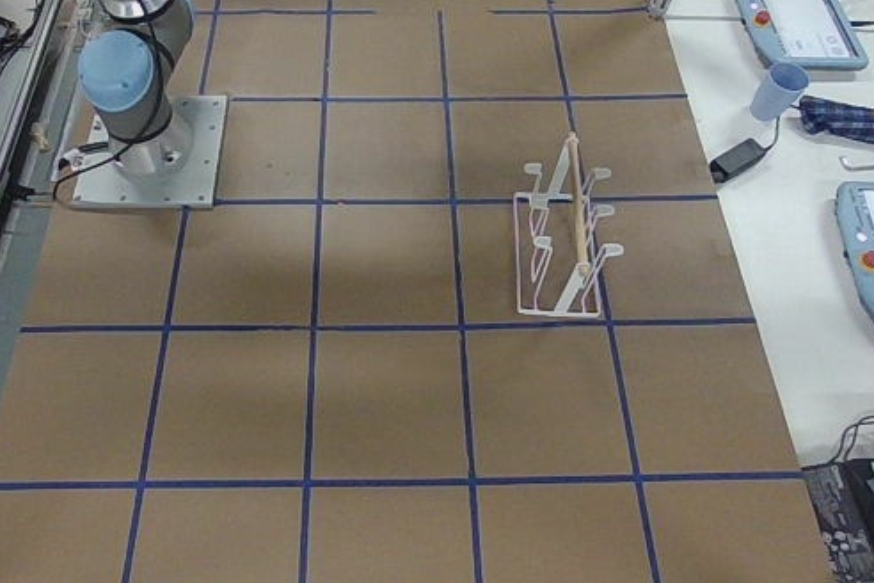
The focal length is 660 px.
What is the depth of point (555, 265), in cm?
111.2
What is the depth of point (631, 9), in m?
1.407
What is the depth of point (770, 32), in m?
1.443
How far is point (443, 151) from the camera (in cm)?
123.1
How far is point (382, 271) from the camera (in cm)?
111.3
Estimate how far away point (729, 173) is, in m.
1.282
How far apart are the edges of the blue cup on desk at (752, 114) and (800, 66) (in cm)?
12.7
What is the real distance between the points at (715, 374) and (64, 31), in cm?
242.9
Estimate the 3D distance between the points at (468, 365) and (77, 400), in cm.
60.5
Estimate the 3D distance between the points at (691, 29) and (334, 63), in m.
0.826
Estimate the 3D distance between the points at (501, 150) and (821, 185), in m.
0.636
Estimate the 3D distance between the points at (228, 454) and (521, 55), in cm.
94.1
